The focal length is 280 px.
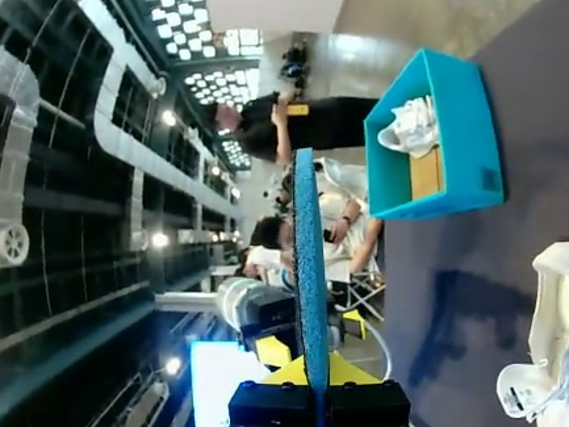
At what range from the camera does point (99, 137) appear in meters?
4.25

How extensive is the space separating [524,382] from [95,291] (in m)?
6.09

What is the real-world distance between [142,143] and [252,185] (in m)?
3.31

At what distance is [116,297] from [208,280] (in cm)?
299.9

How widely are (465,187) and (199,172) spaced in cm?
821.4

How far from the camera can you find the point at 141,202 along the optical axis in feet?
19.65

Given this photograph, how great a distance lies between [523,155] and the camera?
1.074 feet

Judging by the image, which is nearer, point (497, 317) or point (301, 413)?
point (301, 413)

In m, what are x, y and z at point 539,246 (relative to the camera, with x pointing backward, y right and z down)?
(-0.290, 0.390, 0.034)

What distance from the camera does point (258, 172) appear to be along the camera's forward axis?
308.23 inches

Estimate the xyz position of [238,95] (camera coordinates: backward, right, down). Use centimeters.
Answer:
(-763.7, -142.7, -352.2)

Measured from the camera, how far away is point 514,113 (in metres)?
0.34

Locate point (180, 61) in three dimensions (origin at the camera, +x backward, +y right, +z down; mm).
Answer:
(-6583, -3012, -4350)

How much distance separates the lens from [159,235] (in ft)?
22.36

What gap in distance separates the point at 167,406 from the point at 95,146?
611.8 cm

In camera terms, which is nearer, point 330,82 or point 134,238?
point 330,82

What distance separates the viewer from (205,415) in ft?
5.00

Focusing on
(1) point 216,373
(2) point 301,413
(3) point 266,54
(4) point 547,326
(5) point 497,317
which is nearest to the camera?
(2) point 301,413

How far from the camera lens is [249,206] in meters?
7.81

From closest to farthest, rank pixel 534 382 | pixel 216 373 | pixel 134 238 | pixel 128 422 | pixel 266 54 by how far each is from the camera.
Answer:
pixel 534 382 → pixel 216 373 → pixel 128 422 → pixel 134 238 → pixel 266 54

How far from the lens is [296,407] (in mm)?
68

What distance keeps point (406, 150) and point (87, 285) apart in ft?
18.67

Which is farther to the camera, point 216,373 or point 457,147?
point 216,373
